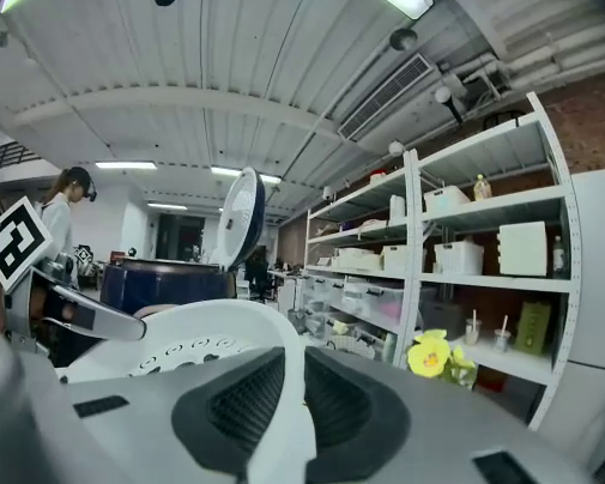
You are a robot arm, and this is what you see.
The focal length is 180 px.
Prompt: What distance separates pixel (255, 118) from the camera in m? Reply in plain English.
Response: Looks like 2.10 meters.

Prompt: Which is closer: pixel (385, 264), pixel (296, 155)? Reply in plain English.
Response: Pixel (385, 264), I think.

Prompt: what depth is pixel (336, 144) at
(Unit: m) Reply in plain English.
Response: 2.59 meters or so.

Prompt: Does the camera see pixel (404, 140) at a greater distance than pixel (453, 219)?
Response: yes

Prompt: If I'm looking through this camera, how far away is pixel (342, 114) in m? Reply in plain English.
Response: It's about 2.00 meters away.

